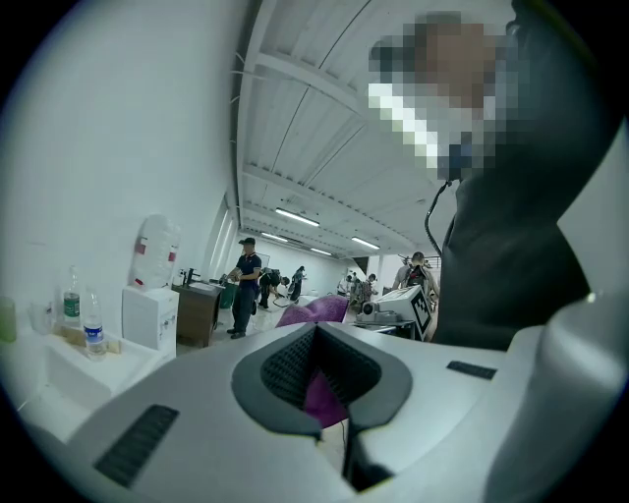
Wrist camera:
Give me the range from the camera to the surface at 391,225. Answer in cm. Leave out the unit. 369.8
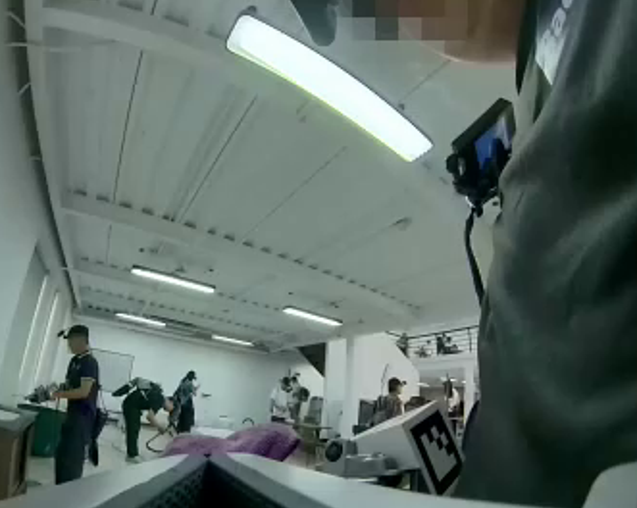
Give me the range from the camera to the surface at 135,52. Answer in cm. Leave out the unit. 141.2
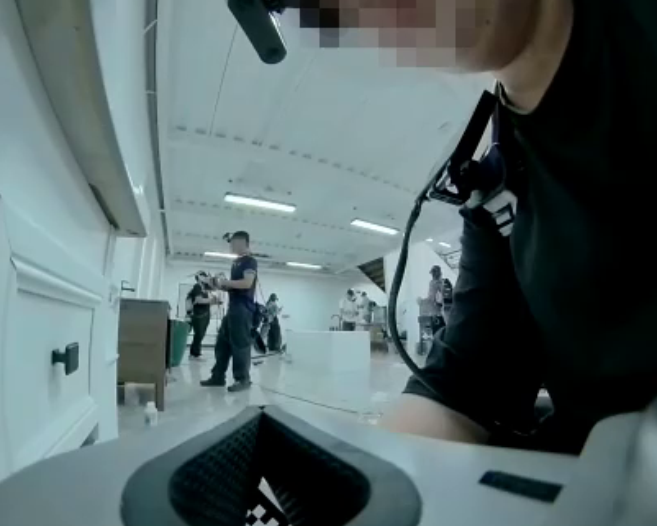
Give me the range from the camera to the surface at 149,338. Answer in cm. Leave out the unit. 120.9
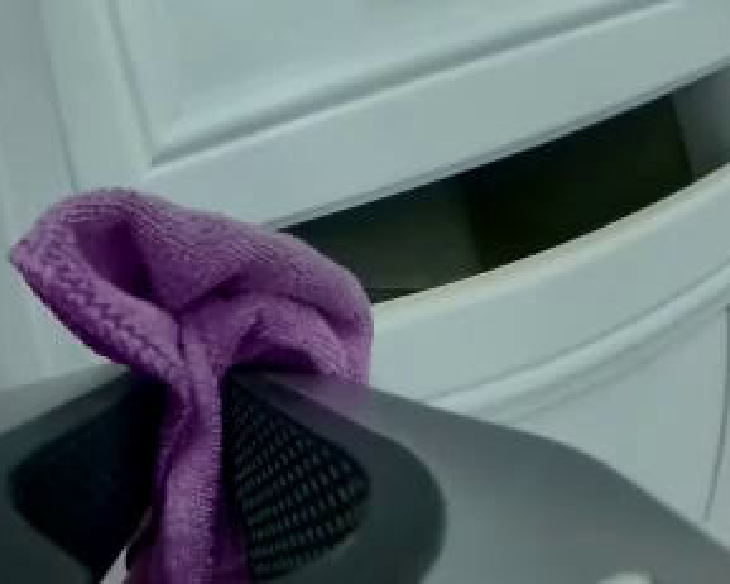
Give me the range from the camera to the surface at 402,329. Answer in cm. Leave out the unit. 13.5
